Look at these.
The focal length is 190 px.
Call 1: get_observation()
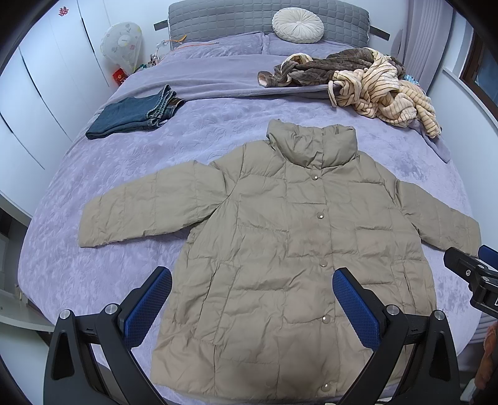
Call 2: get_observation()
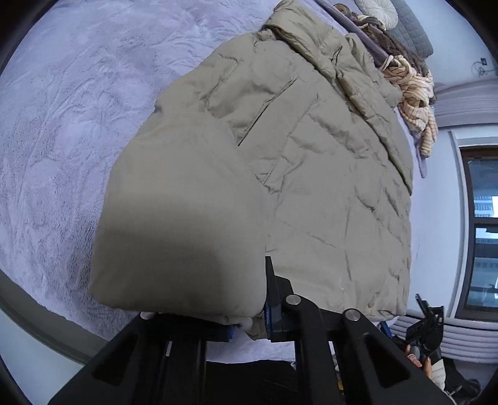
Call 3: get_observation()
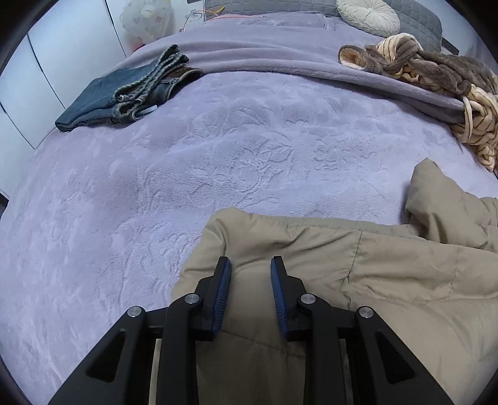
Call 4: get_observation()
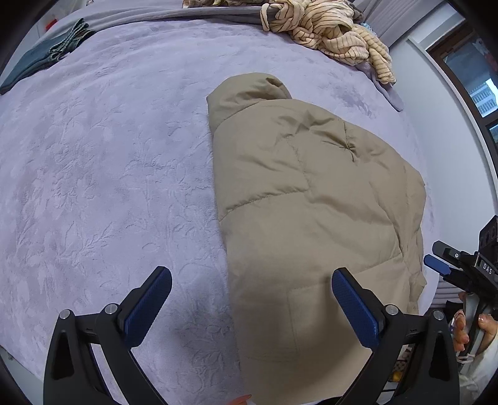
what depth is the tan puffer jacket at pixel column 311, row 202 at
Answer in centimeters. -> 14.6 cm
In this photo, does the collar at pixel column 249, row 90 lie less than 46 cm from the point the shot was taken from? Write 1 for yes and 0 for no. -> 1
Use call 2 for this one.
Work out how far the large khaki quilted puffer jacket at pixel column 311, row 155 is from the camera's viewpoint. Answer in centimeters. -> 18.7 cm
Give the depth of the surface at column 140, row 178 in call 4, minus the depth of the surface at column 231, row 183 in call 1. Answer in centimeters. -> -20.0 cm
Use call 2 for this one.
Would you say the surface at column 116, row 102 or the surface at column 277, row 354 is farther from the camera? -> the surface at column 277, row 354
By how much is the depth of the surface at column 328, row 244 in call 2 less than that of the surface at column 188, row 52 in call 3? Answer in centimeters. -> 16.2 cm
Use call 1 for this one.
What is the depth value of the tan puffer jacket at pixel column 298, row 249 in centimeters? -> 34.7 cm
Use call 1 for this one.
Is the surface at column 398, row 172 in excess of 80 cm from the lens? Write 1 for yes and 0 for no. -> 0
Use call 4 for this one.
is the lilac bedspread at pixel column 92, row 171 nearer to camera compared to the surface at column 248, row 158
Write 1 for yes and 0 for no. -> 0
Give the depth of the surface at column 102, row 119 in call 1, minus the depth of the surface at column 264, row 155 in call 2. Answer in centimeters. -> 44.5 cm
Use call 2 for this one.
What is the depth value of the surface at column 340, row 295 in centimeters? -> 15.8 cm
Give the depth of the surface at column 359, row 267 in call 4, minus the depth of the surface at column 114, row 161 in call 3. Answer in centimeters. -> -5.3 cm
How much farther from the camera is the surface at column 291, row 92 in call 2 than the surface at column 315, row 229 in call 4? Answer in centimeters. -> 3.8 cm
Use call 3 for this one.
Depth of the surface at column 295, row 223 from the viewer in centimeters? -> 14.2 cm
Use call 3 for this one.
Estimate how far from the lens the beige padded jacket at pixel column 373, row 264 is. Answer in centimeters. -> 11.4 cm
